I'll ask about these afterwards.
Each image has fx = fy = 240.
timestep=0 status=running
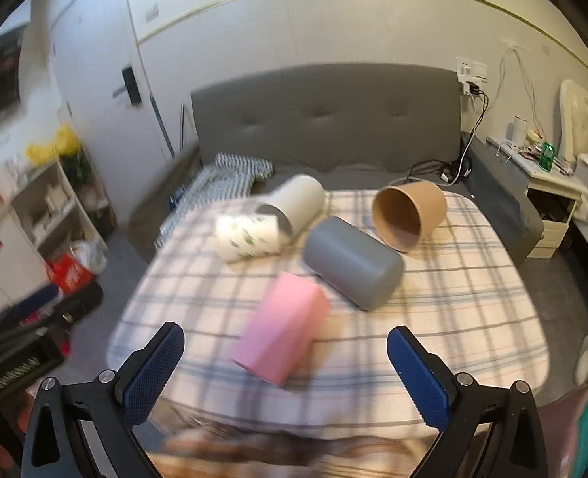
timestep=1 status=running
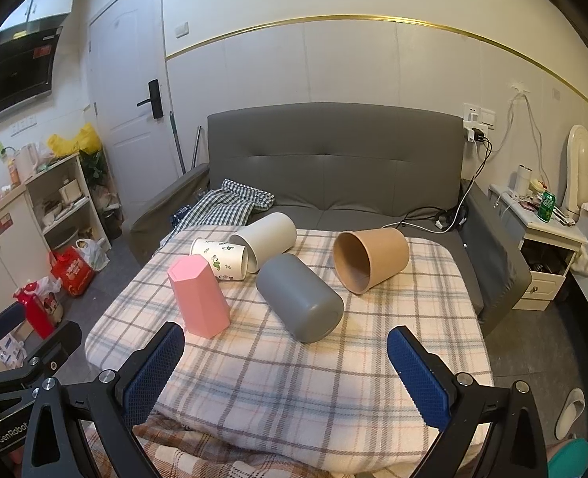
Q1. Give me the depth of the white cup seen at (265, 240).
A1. 374 millimeters

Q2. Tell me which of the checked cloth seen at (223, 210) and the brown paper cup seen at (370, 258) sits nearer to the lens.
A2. the brown paper cup

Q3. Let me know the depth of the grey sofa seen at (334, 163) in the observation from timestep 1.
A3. 951 millimeters

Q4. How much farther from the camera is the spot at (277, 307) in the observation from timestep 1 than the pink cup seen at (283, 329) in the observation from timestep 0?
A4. 85 millimeters

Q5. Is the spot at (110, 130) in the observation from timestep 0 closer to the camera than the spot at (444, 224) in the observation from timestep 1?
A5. no

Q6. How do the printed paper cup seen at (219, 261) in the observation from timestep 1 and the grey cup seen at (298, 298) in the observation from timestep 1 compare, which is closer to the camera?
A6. the grey cup

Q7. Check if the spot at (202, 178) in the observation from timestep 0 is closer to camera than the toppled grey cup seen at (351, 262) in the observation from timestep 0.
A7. no

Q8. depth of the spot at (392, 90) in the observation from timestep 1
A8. 829 millimeters

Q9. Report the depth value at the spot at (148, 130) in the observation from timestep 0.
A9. 1140 millimeters

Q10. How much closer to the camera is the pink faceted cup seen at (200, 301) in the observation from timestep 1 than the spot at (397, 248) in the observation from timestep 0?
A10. 59 millimeters

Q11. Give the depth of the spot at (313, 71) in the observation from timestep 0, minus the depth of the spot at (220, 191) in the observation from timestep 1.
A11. -258 millimeters

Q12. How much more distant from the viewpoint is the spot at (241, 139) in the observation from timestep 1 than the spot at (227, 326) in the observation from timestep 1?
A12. 734 millimeters

